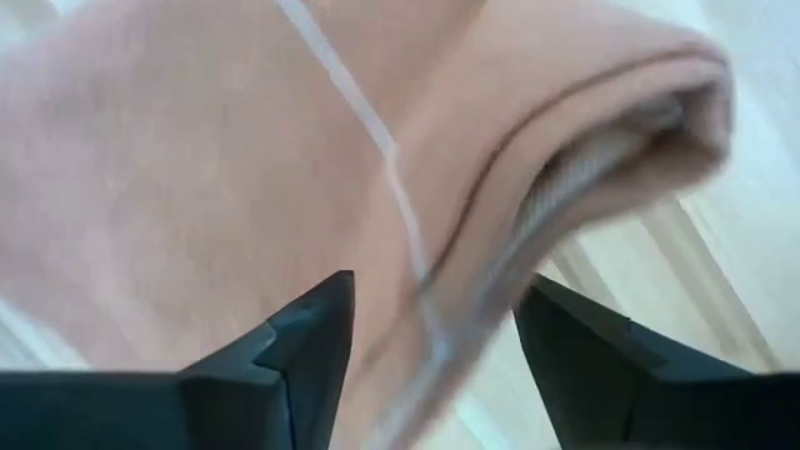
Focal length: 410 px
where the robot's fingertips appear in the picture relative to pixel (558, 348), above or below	above
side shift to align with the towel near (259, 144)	left by 6.8 centimetres
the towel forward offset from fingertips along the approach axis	6.8 centimetres
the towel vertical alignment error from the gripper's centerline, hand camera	up by 2.9 centimetres
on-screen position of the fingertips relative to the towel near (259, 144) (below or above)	below
